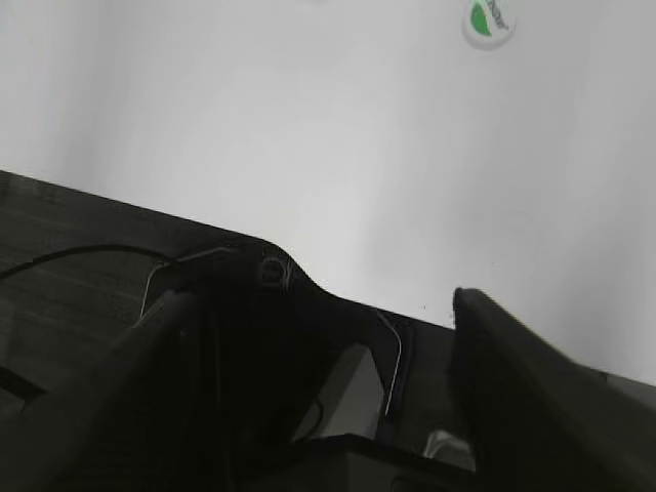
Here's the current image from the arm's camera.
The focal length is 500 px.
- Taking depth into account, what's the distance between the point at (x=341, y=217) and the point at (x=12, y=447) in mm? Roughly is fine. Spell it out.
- two hundred eighty-nine millimetres
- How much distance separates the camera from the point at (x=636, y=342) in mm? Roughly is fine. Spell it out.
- three hundred nine millimetres
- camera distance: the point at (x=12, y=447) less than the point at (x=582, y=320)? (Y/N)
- Y
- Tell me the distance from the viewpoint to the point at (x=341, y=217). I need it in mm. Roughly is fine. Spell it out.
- three hundred forty-seven millimetres
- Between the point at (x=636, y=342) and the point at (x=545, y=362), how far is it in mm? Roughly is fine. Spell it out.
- two hundred seventy-two millimetres
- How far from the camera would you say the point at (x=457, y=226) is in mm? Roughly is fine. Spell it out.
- three hundred thirty-one millimetres
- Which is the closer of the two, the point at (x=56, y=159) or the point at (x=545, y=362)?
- the point at (x=545, y=362)
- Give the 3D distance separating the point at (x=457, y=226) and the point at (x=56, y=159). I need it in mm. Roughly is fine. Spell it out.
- three hundred seven millimetres
